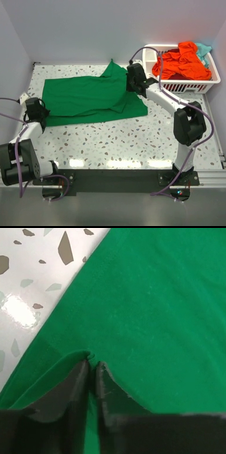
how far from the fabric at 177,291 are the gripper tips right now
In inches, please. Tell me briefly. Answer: About 6.1 inches from the fabric at 177,291.
